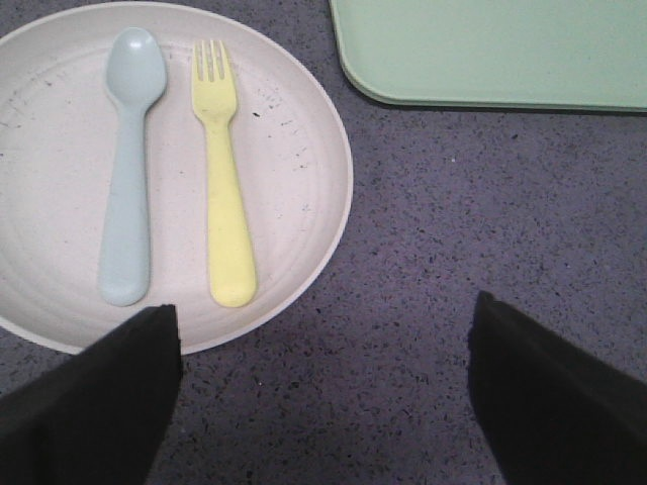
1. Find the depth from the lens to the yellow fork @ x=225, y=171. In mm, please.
About 263 millimeters.
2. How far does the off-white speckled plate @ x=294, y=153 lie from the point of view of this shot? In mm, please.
It's about 288 millimeters away.
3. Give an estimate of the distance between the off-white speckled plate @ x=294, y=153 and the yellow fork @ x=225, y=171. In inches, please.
1.8 inches
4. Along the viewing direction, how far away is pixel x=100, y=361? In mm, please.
I'd say 84 millimeters.
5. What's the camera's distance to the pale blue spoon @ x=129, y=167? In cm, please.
About 25.7 centimeters.
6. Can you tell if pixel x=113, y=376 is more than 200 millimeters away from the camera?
No.
